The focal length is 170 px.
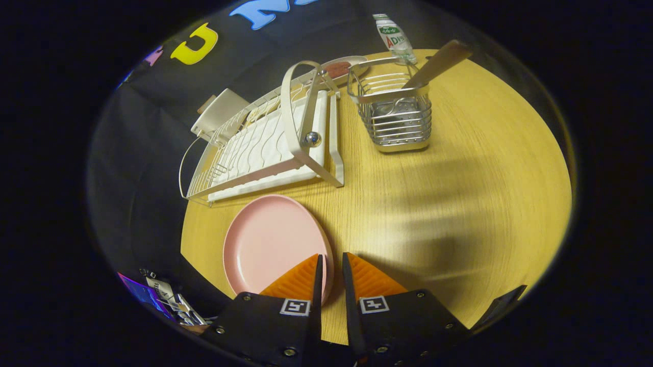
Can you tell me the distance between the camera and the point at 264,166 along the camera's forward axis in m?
0.288

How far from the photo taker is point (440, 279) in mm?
105

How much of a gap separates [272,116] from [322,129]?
19.8cm

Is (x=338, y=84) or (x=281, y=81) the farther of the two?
(x=281, y=81)

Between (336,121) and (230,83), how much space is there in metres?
0.658

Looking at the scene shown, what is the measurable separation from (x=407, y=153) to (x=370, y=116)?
6.6 centimetres

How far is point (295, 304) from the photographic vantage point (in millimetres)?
64

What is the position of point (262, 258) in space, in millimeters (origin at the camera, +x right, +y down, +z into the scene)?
(-99, 113, 210)

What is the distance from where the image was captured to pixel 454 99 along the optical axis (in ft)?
0.566

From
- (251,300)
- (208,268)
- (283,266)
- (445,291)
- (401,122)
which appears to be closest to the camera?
(251,300)

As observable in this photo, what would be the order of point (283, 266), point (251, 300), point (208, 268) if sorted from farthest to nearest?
point (208, 268) > point (283, 266) > point (251, 300)

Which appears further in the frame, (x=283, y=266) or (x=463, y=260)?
(x=283, y=266)

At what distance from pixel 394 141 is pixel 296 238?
17.5cm

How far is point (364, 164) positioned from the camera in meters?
0.202

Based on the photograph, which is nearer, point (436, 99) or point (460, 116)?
point (460, 116)

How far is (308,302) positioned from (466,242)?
0.464ft

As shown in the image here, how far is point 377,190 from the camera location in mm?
179

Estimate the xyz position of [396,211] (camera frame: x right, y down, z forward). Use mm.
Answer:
(65, 24, 158)

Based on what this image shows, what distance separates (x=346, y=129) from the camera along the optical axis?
9.73 inches

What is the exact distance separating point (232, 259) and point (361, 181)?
252 millimetres

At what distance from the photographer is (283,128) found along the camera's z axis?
0.316 metres

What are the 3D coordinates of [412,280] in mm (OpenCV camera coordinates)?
(74, 94, 118)

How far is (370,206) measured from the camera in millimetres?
174
